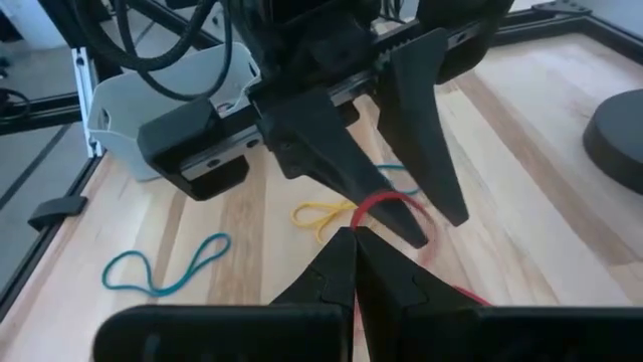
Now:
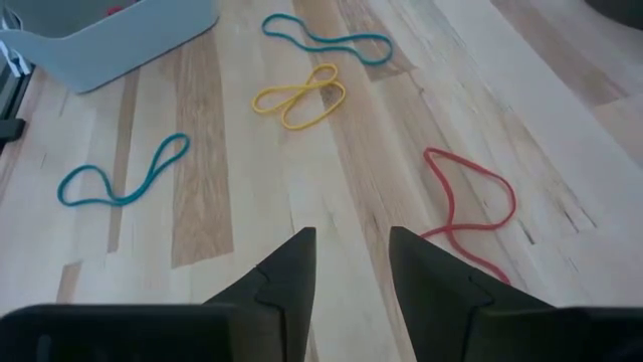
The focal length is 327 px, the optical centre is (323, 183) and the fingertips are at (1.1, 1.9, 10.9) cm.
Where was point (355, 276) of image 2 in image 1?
out of view
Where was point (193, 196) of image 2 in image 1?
[226, 298]
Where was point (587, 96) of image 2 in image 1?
[603, 255]
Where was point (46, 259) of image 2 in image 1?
[81, 333]
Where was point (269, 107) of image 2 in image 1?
[306, 221]
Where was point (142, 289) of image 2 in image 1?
out of view
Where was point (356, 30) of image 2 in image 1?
[390, 160]
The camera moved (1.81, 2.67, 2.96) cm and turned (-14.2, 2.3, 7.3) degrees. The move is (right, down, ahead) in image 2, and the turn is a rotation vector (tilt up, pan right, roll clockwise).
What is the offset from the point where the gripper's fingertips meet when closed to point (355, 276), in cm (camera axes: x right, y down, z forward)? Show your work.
In image 1: out of view, so can't triangulate
Depth ≈ 19.8 cm
Right of the camera = (x - centre x) · depth / focal length = (355 - 323) · 19.8 / 327 = 1.9 cm
Down from the camera = (y - centre y) · depth / focal length = (276 - 183) · 19.8 / 327 = 5.6 cm
Offset = (right, down, depth) - fingertips = (1.9, 5.6, 19.8) - (1.1, 1.9, 10.9) = (0.8, 3.7, 8.9) cm
Would the fingertips close on that exact spot? no
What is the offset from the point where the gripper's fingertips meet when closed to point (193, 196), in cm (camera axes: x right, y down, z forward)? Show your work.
In image 1: (226, 298)
Lens distortion: small
Corrected for the turn = (226, 298) rotated by (14.2, -2.3, -7.3) degrees = (227, 225)
Shift in x = 227 - 193 = 34 px
Pixels from centre = 227 - 323 = -96 px
Depth = (focal length · move right - pixels from centre · move ahead) / shift = (327 · 1.81 - (-96) · 2.96) / 34 = (591.87 - (-284.16)) / 34 = 876.03 / 34 = 25.8 cm
Right of the camera = (x - centre x) · depth / focal length = (193 - 323) · 25.8 / 327 = -10.3 cm
Down from the camera = (y - centre y) · depth / focal length = (196 - 183) · 25.8 / 327 = 1.0 cm
Offset = (right, down, depth) - fingertips = (-10.3, 1.0, 25.8) - (1.1, 1.9, 10.9) = (-11.4, -0.9, 14.9) cm
Would the fingertips close on that exact spot? no
